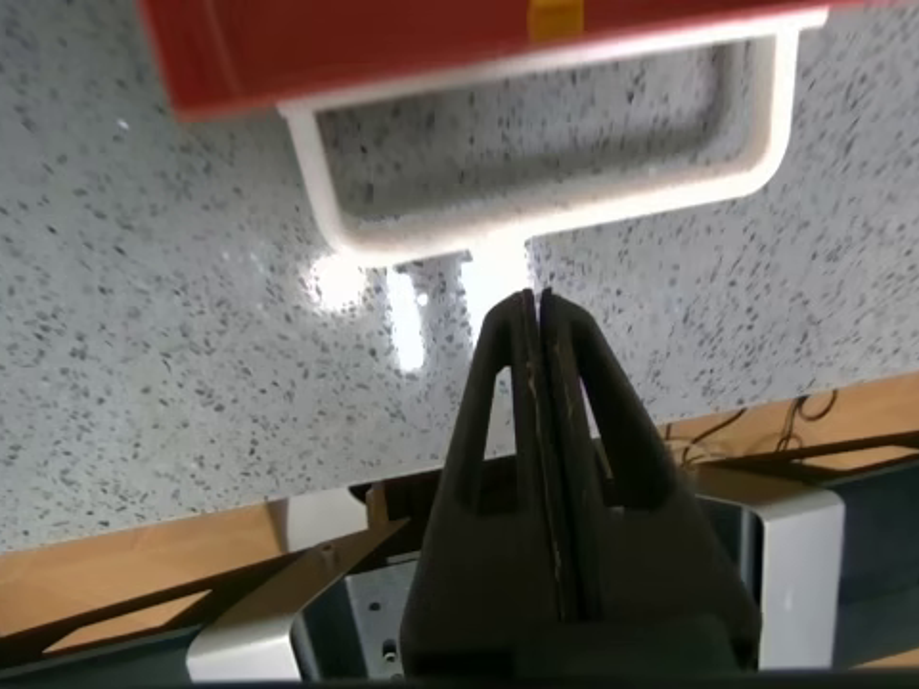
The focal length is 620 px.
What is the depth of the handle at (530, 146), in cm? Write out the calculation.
Physical size: about 14.7 cm
Edge pixels: (307, 189), (792, 96)
Apparent size = sqrt((792 - 307)^2 + (189 - 96)^2) = 494 px
Distance = focal length * physical size / apparent size = 620 * 14.7 / 494 = 18.4 cm
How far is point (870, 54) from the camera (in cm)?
22.2
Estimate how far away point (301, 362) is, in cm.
22.9
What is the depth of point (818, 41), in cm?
21.7
